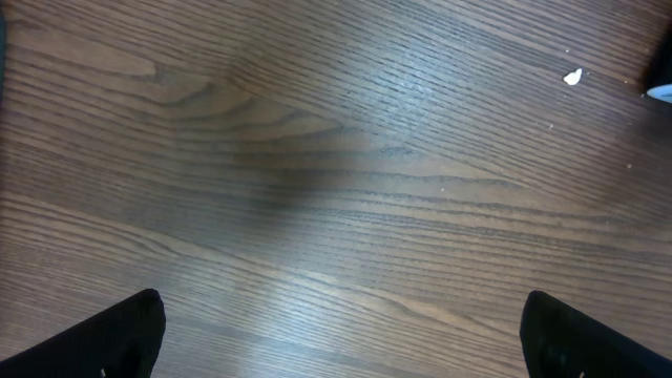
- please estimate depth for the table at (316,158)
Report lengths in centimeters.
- 25.3cm
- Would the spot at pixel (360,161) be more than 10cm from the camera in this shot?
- yes
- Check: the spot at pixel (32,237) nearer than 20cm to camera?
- no
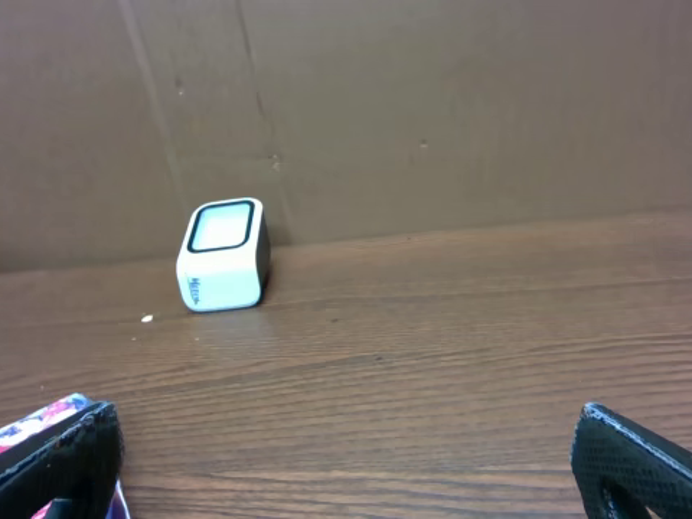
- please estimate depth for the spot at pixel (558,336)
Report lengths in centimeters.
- 39.6cm
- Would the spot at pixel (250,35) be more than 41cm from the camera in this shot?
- yes
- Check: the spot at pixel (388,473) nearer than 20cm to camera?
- no
